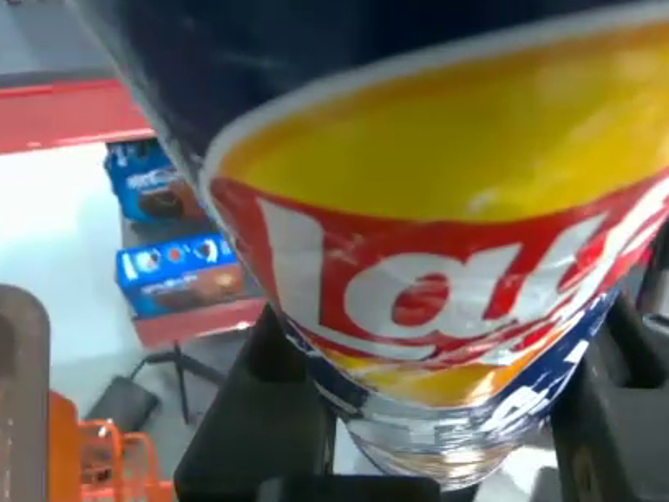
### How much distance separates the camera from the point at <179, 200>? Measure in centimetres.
70.9 centimetres

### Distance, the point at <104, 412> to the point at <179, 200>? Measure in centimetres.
58.5 centimetres

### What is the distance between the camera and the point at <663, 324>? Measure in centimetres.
43.6 centimetres

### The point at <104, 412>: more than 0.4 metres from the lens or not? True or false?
true

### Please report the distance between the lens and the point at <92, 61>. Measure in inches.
14.0 inches

